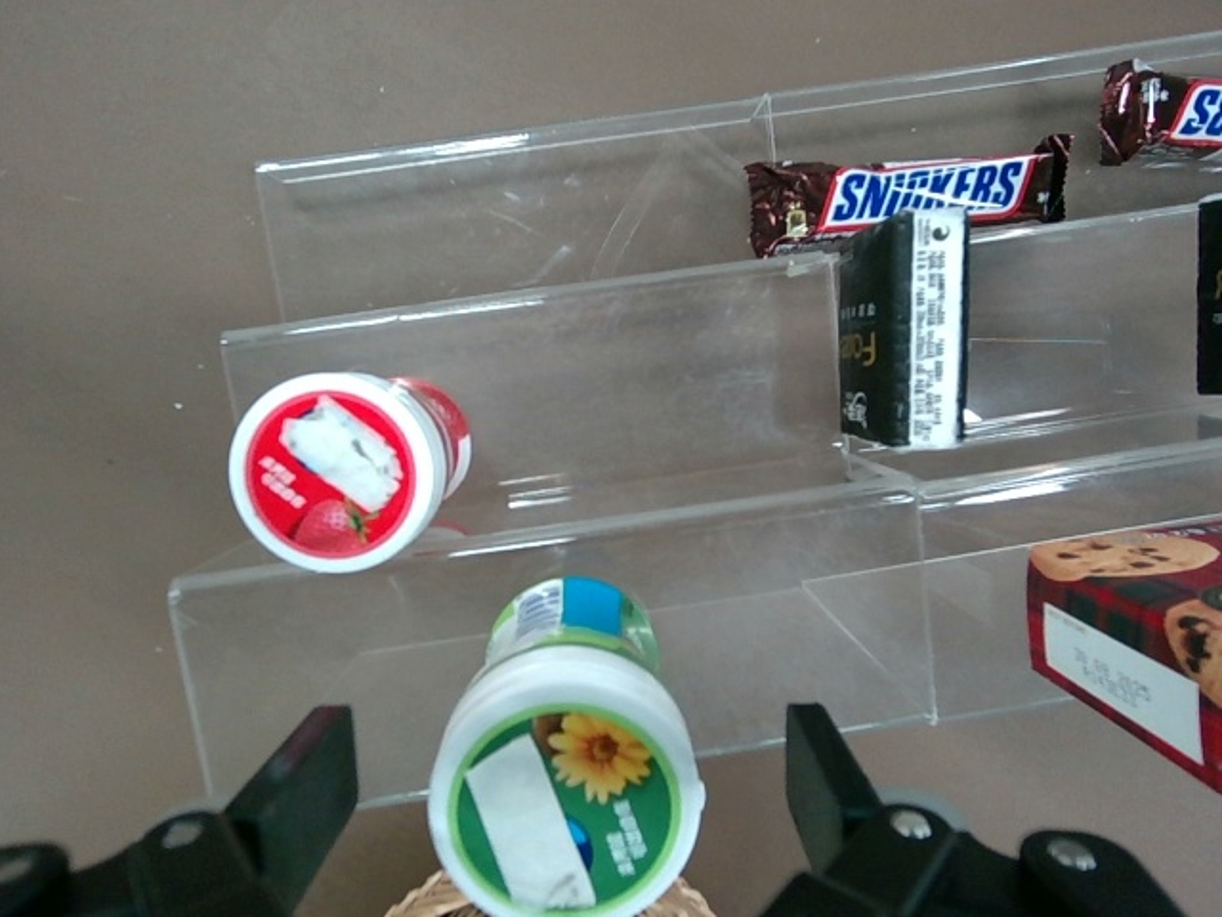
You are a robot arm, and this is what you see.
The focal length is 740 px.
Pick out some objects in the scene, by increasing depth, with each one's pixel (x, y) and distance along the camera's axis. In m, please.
green white plastic jar: [564, 780]; 0.142 m
red cookie box: [1129, 623]; 0.182 m
red white plastic jar: [331, 472]; 0.194 m
brown Snickers bar: [1144, 109]; 0.321 m
brown Snickers bar: [795, 205]; 0.322 m
clear acrylic display rack: [732, 138]; 0.357 m

